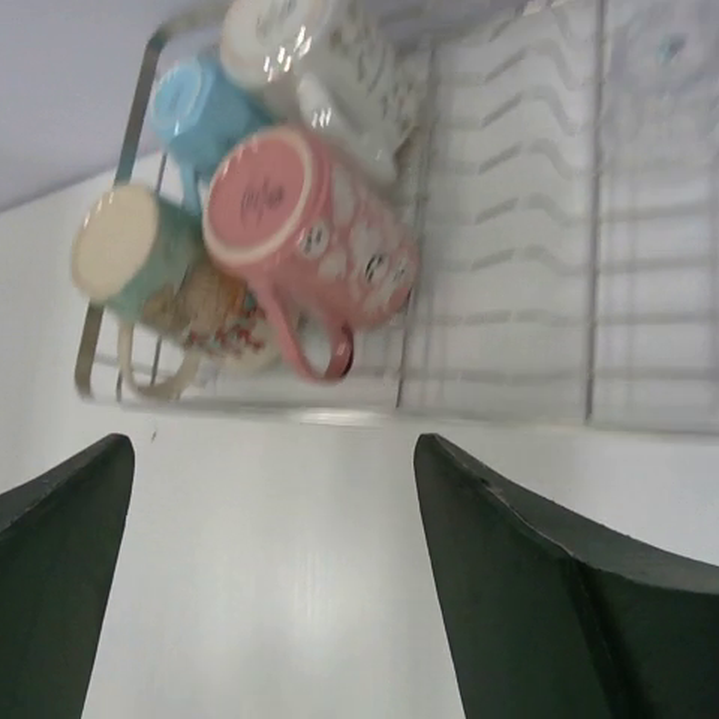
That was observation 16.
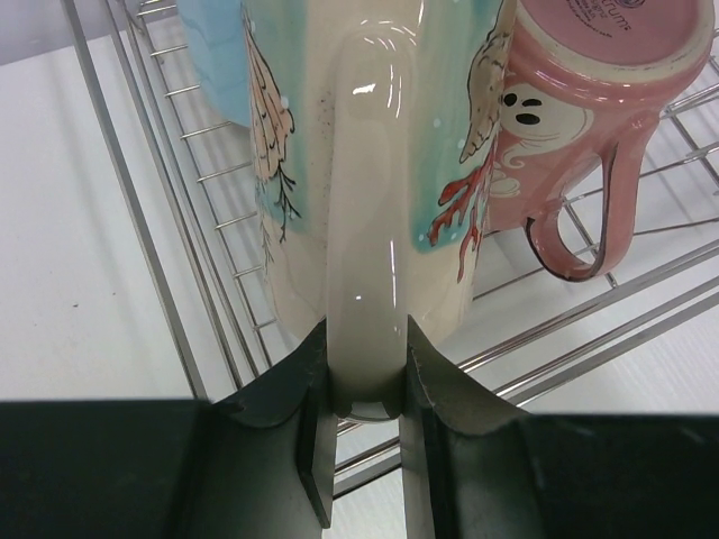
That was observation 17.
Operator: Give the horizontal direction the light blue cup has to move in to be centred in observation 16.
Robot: right
